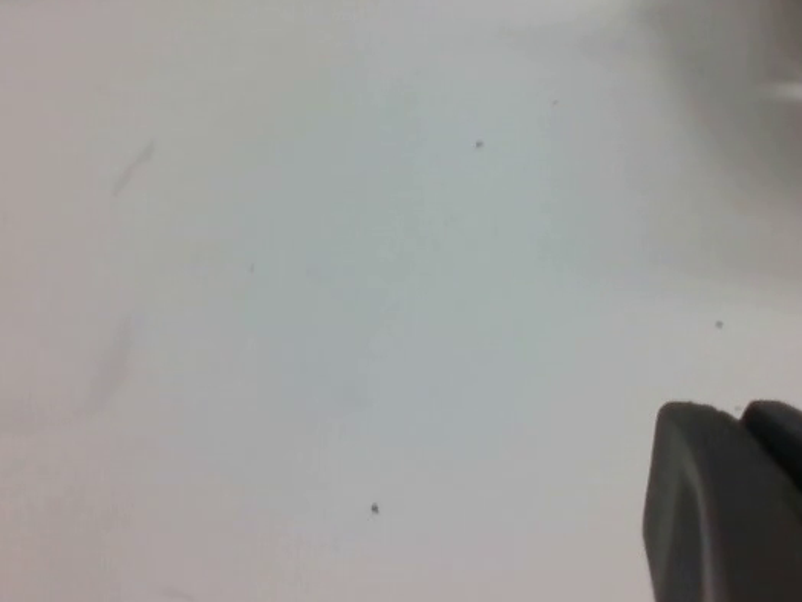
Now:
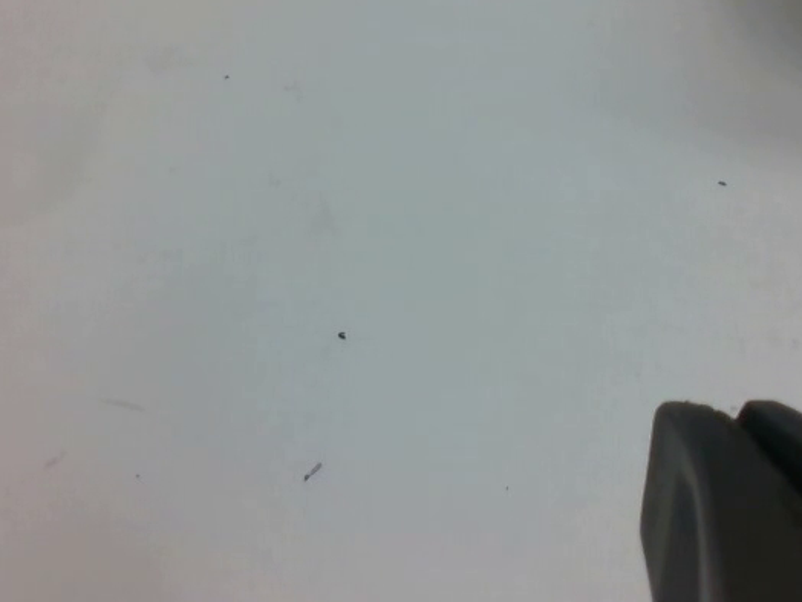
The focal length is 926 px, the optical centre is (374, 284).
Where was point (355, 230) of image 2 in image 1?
[377, 413]
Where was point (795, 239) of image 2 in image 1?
[791, 383]
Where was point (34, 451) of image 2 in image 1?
out of view
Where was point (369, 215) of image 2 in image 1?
[389, 396]
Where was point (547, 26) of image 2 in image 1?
[540, 189]
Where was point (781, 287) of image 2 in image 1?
hidden
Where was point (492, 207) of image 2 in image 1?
[502, 377]
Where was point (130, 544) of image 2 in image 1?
out of view
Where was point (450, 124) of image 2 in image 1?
[458, 297]
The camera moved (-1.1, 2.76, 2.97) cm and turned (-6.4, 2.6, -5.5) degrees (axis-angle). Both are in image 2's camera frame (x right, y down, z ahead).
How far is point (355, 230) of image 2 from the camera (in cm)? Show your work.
Match in image 1: (377, 413)
Lens distortion: small
Without the rotation = (377, 413) rotated by (6.4, -2.6, 5.5) degrees = (328, 307)
Disparity in y = 307 - 230 = 77 px
Pixels from centre = 307 - 284 = 23 px
Depth = (focal length * move down - pixels from centre * move ahead) / disparity = (926 * 2.76 - 23 * 2.97) / 77 = (2555.76 - 68.31) / 77 = 2487.45 / 77 = 32.3 cm
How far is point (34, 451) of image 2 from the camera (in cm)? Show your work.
Match in image 1: out of view, so can't triangulate
Depth by eye ≈ 25.3 cm
